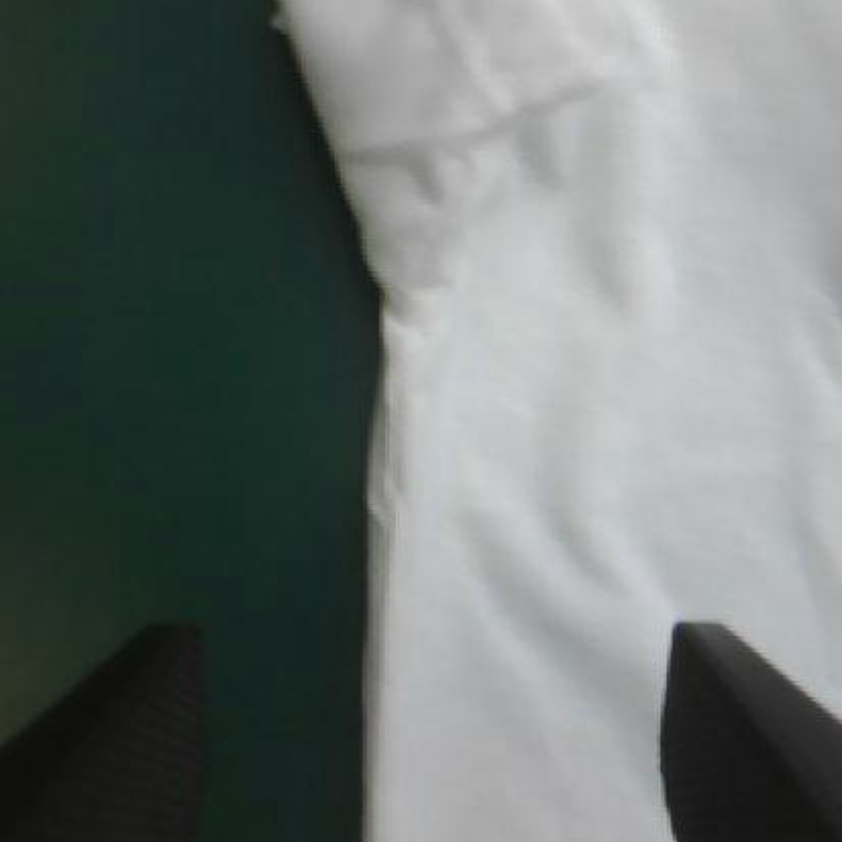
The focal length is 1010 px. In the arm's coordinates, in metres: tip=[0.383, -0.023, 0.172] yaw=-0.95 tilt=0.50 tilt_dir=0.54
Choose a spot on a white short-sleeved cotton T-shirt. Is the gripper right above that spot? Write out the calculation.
White short-sleeved cotton T-shirt: at (732, 259)
Going straight down, the gripper lands at: (423, 638)
Offset right in the picture ≈ 0.072 m
Offset up in the picture ≈ 0.081 m
Picture right, in the arm's axes = (cos(yaw), sin(yaw)) = (cos(-0.95), sin(-0.95)) = (0.582, -0.813)
Picture up, in the arm's axes = (-sin(yaw), cos(yaw)) = (0.813, 0.582)
Move = offset right · picture right + offset up · picture up = 0.072 · (0.582, -0.813) + 0.081 · (0.813, 0.582) = (0.108, -0.011) m
New position = tip + move = (0.383, -0.023) + (0.108, -0.011) = (0.491, -0.034) m
Distance to move = √(0.108² + (-0.011)²) = 0.109 m
Lined up (within 0.02 m)? 0.109 ≥ 0.02, so no
